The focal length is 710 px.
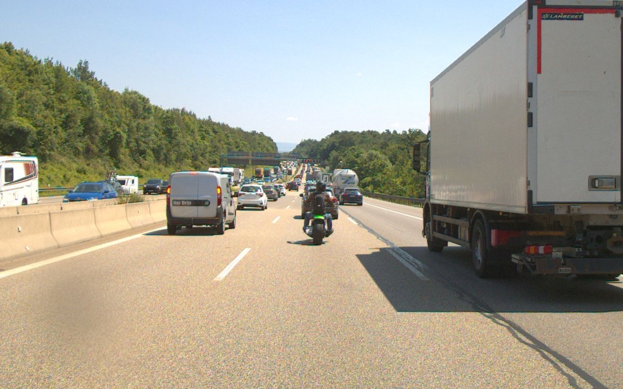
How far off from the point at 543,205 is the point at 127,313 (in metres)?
5.30

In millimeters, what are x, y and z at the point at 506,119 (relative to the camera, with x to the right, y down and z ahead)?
(2929, -1077, 10641)

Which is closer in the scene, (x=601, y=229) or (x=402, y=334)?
(x=402, y=334)

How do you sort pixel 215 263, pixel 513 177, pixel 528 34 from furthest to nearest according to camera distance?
pixel 215 263 > pixel 513 177 > pixel 528 34

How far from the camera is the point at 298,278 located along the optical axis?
475 inches

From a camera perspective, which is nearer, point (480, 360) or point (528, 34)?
point (480, 360)

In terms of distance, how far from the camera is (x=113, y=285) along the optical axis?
36.5ft

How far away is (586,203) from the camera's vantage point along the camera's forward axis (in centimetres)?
893

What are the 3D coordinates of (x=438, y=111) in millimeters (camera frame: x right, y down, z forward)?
(2868, -1781, 16030)

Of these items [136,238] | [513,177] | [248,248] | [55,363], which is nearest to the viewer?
[55,363]

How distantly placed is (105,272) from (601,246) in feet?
27.8

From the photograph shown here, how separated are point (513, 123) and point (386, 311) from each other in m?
3.35

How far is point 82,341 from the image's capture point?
7137 mm

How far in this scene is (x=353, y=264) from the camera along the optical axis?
14.4 meters

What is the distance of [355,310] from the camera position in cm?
887

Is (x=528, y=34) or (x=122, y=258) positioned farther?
(x=122, y=258)

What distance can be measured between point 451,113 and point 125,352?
976 cm

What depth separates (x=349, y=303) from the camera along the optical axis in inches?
373

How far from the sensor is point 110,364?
624 centimetres

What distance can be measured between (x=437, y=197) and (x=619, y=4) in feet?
25.7

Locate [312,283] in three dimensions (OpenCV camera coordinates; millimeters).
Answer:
(15, 1353, 11477)

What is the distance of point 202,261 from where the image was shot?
14.8 meters

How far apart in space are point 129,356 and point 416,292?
5132 millimetres
